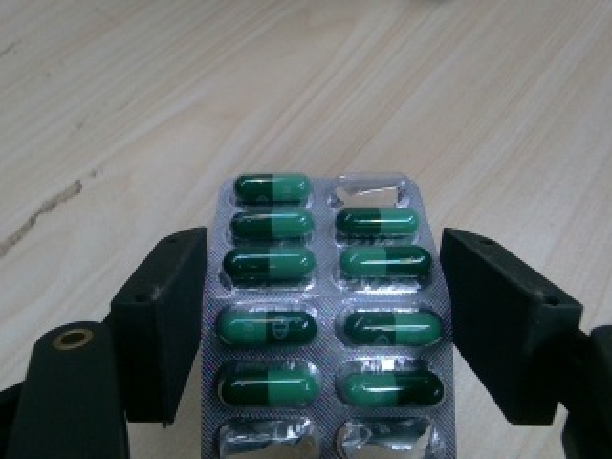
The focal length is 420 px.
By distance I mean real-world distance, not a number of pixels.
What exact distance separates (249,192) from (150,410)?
0.049m

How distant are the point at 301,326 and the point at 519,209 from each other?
0.127 m

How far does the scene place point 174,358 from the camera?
0.234ft

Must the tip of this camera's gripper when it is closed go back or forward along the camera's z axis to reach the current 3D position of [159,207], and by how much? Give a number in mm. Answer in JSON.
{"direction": "forward", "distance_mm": 43}

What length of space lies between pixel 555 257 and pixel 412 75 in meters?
0.100

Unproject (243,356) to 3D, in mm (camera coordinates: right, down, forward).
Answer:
(-12, 25, 81)

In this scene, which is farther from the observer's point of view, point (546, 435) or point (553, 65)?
point (553, 65)

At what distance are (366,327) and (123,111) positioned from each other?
0.145 metres

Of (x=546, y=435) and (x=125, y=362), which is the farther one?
(x=546, y=435)

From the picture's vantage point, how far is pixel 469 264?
0.086 metres

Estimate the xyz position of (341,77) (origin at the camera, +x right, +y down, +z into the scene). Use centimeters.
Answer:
(1.6, -7.0, 19.1)

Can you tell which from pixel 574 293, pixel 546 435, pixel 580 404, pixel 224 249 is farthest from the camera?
pixel 574 293

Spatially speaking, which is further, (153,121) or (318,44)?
(318,44)

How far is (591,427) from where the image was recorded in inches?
2.37

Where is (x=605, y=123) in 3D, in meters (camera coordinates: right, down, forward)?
(0.134, -0.048, 0.191)

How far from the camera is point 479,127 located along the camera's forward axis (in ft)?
0.608

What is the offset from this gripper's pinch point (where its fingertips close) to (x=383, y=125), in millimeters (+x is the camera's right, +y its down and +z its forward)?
(29, -53, 69)

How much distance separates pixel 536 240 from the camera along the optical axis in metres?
0.165

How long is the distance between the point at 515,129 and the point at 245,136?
0.118m

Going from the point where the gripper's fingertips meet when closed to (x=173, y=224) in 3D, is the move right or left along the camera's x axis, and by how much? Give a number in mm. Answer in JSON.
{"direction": "left", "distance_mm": 55}

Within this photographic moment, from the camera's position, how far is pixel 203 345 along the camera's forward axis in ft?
0.260

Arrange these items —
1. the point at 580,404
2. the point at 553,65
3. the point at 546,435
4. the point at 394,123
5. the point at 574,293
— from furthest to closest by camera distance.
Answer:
1. the point at 553,65
2. the point at 394,123
3. the point at 574,293
4. the point at 546,435
5. the point at 580,404

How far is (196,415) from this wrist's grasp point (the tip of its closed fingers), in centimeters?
5.8

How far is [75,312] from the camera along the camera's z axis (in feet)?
0.456

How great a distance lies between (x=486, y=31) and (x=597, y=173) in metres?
0.088

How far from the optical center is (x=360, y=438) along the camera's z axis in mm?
77

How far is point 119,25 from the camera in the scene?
0.192 meters
